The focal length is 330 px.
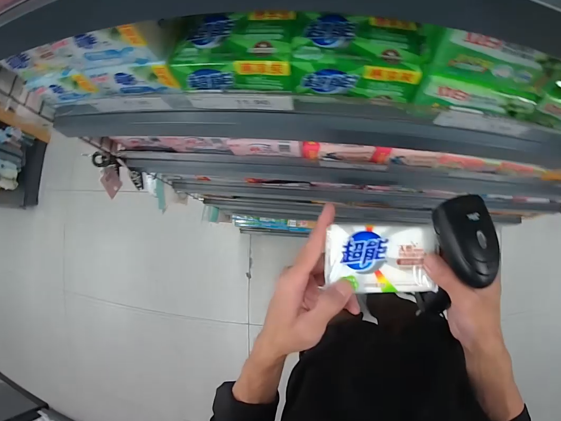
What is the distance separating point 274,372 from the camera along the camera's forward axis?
13.54 inches

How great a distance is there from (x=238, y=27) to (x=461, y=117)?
0.22 metres

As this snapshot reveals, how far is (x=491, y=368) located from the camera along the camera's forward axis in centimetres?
28.1

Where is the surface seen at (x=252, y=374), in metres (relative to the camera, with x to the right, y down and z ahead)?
(-0.037, 0.186, 0.337)

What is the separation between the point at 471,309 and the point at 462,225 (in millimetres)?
86

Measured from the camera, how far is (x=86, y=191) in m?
1.75

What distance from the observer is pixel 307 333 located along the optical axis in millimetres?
289

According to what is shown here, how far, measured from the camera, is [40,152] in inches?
71.00

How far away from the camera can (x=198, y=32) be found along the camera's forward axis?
25.3 cm

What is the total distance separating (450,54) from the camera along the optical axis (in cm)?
19.3

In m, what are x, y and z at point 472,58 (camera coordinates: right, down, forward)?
(0.137, -0.113, 0.190)

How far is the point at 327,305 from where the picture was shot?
11.32 inches

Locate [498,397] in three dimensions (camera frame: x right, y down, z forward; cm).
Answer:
(25.4, 23.7, 28.3)

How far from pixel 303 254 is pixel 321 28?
0.684 feet

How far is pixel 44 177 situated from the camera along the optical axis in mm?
1917
